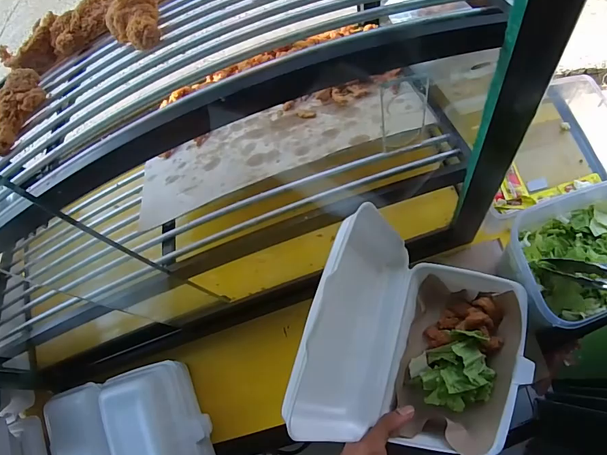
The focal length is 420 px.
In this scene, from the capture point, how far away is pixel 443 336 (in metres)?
0.400

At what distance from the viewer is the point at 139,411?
432mm

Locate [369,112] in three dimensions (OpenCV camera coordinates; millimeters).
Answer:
(74, -137, 481)

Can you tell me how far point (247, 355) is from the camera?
0.528m

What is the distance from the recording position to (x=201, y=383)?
518 mm

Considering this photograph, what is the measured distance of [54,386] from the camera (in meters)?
0.520

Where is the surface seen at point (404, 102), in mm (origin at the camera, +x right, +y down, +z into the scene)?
(114, -150, 473)

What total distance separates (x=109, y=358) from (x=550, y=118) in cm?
72.7

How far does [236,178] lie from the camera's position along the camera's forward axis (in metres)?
0.471

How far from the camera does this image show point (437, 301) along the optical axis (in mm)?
429

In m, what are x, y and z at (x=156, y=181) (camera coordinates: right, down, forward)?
(-0.190, -0.062, 0.517)

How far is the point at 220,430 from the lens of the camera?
0.484 m

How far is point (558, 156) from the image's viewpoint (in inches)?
20.93
